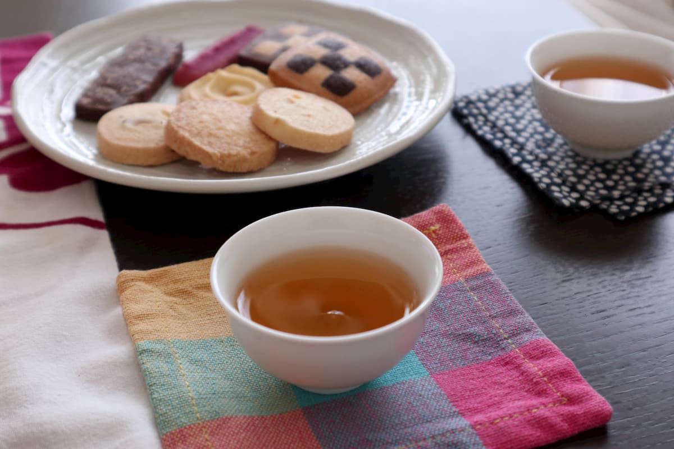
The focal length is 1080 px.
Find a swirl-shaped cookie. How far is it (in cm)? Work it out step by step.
Position in the image: (228, 85)
Edge pixels: (180, 91), (270, 81)
Size in pixels = sqrt((270 - 180)^2 + (91 - 81)^2) = 91 px
Actual size: about 4.3 cm
Depth = focal length * actual size / size in pixels = 1080 * 4.3 / 91 = 51.0 cm
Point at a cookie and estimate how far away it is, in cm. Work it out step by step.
Position in the image: (333, 70)
Edge pixels: (274, 60), (394, 83)
Size in pixels = sqrt((394 - 274)^2 + (83 - 60)^2) = 122 px
Actual size: about 5.7 cm
Depth = focal length * actual size / size in pixels = 1080 * 5.7 / 122 = 50.5 cm
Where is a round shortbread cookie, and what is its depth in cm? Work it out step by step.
Position in the image: (219, 136)
Edge pixels: (169, 118), (276, 155)
Size in pixels = sqrt((276 - 169)^2 + (155 - 118)^2) = 113 px
Actual size: about 4.7 cm
Depth = focal length * actual size / size in pixels = 1080 * 4.7 / 113 = 44.9 cm
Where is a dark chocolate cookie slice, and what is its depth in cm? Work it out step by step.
Position in the image: (130, 76)
Edge pixels: (76, 115), (181, 42)
Size in pixels = sqrt((181 - 76)^2 + (115 - 42)^2) = 128 px
Actual size: about 6.0 cm
Depth = focal length * actual size / size in pixels = 1080 * 6.0 / 128 = 50.6 cm
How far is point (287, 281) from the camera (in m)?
0.374
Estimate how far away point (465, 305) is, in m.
0.397
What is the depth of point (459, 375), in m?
0.373
